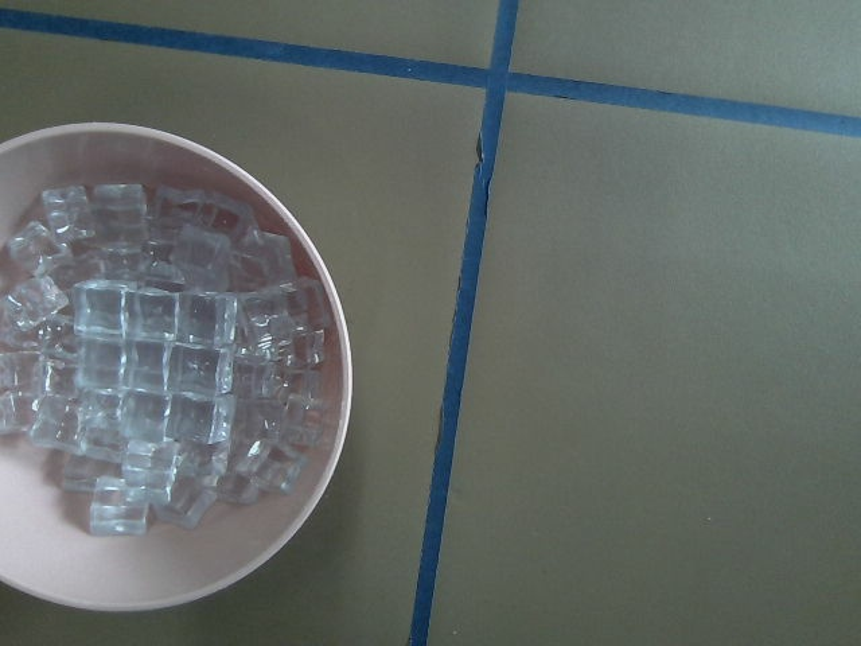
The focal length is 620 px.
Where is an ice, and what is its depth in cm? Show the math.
Position in the image: (117, 510)
Endpoints: (90, 505), (148, 505)
Span in pixels = 148 - 90 = 58 px
Actual span ~ 2.7 cm
Distance = focal length * actual span / span in pixels = 620 * 2.7 / 58 = 28.9 cm
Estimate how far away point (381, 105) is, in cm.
33.6
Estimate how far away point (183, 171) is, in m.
0.283
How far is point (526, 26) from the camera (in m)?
0.331
